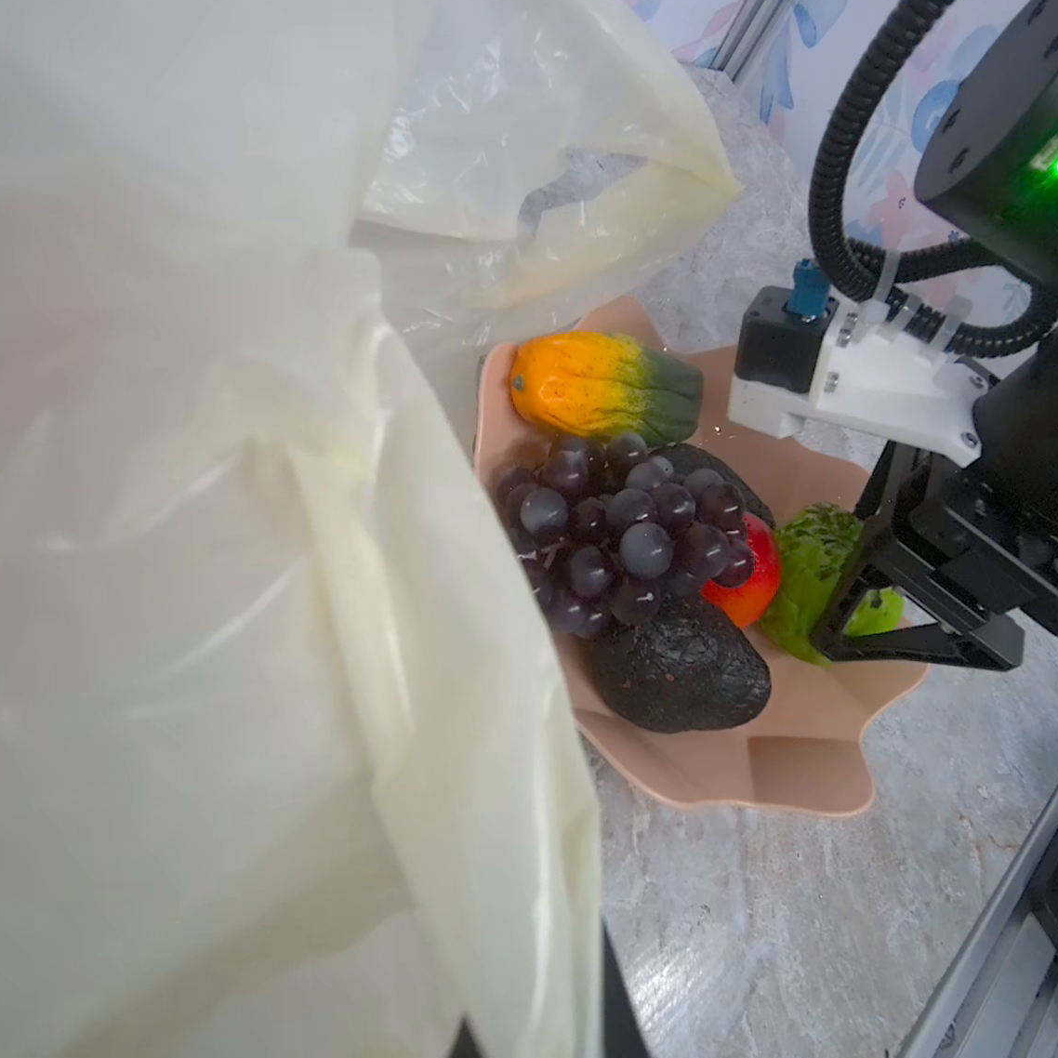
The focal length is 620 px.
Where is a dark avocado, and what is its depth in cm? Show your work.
Position in the image: (678, 671)
Edges: (614, 712), (746, 638)
Size in pixels = √((746 − 614)² + (712 − 638)²) = 151 px
True size ≈ 6.3 cm
Depth = focal length × true size ÷ size in pixels = 620 × 6.3 ÷ 151 = 25.9 cm
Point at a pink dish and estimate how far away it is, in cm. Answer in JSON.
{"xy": [789, 760], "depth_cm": 27.8}
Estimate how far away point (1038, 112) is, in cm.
13.8
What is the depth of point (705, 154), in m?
0.261
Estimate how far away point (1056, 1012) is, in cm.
33.1
